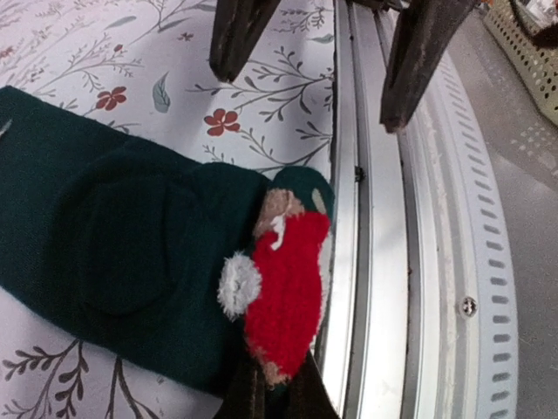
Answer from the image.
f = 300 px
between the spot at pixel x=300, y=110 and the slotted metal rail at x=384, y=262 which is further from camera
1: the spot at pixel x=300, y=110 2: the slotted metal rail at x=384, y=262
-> 1
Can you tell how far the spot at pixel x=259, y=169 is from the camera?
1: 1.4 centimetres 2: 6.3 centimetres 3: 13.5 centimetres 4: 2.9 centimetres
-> 3
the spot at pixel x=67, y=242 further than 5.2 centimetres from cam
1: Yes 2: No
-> 1
